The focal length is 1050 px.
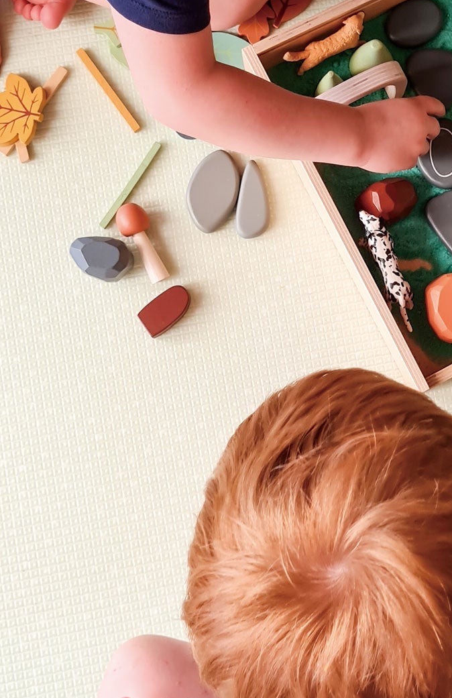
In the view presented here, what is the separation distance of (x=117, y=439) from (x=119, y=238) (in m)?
0.17

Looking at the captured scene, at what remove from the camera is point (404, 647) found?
40 cm

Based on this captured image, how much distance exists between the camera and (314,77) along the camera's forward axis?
87 cm

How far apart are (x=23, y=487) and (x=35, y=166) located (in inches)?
10.7

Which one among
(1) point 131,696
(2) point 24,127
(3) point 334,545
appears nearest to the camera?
(3) point 334,545

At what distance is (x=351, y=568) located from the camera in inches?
16.0

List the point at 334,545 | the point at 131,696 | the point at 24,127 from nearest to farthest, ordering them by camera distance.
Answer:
1. the point at 334,545
2. the point at 131,696
3. the point at 24,127

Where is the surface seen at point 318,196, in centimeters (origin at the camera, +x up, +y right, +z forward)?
(12, 7, 82)

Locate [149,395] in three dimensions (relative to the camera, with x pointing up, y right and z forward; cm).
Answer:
(-4, -6, 90)

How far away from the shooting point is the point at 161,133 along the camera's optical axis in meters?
0.90

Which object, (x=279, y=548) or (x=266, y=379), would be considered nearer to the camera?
(x=279, y=548)

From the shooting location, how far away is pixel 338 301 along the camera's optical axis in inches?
35.2

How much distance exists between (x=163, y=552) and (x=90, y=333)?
0.19 m

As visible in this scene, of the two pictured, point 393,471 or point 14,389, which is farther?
point 14,389

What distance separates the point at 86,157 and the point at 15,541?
0.33 metres

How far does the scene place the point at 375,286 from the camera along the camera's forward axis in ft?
2.68

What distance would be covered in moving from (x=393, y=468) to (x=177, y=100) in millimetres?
378

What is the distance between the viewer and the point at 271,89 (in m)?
0.74

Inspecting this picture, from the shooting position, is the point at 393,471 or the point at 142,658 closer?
the point at 393,471

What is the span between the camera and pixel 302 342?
893 mm

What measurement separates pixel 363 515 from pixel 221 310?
1.66 feet

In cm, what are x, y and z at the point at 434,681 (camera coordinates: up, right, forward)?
(-13, 8, 41)

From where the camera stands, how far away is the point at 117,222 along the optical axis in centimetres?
90
